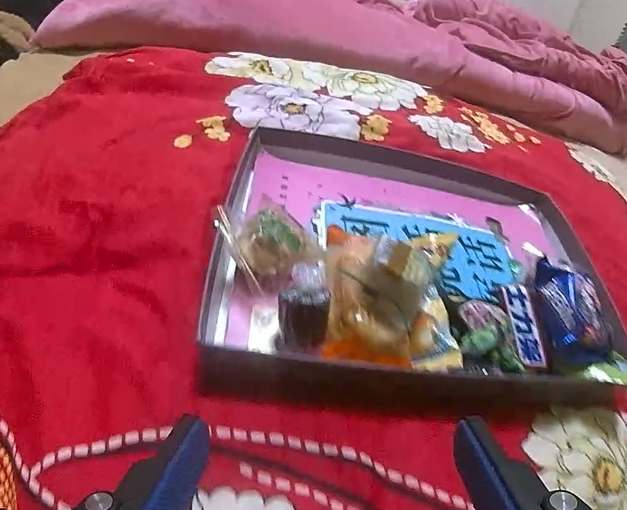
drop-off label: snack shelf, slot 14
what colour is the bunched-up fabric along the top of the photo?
Pink
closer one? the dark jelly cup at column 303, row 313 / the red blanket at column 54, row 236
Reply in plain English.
The dark jelly cup, I think.
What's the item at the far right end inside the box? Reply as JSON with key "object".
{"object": "shiny dark blue packet"}
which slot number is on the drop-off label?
The drop-off label says slot 14.
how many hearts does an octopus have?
An octopus has three hearts.
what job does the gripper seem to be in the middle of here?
Sorting or picking packaged snacks
